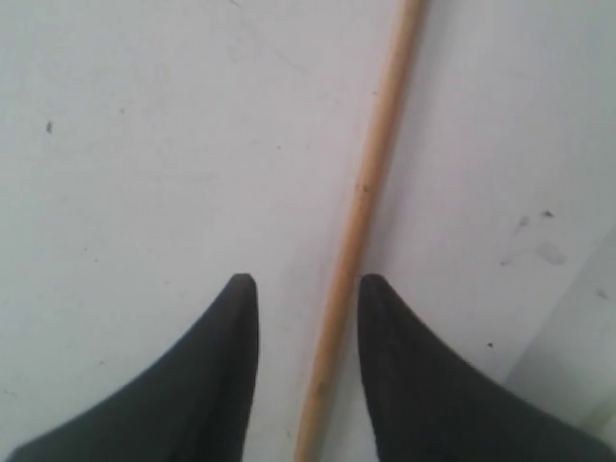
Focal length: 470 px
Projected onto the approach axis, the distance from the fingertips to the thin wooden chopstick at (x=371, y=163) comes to 4 cm.
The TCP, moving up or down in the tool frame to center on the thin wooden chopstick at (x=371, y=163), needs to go 3 cm up.
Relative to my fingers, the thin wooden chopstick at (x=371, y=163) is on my right.
